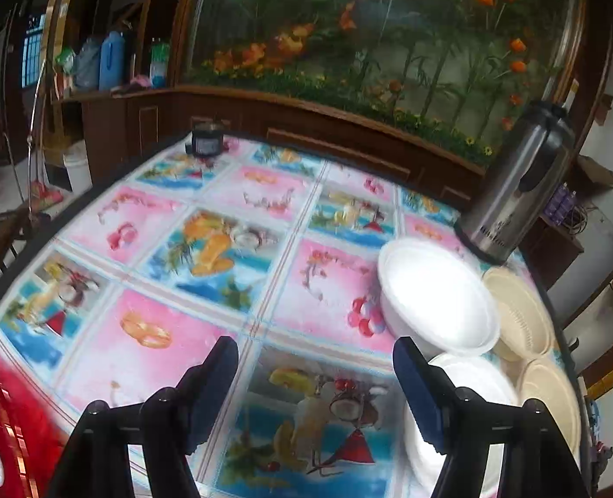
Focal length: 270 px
lens-to-point x=435, y=104 distance (mm)	966
direct distance point x=135, y=72–point x=527, y=258 (mm)	1736
spatial distance point x=435, y=104 to point x=415, y=272 (mm)	1060
camera depth of point x=357, y=155 (mm)	1101
point x=123, y=152 camera depth (mm)	1084
closer to camera (point x=203, y=207 vs point x=415, y=272)	point x=415, y=272
point x=527, y=258 depth (mm)	450
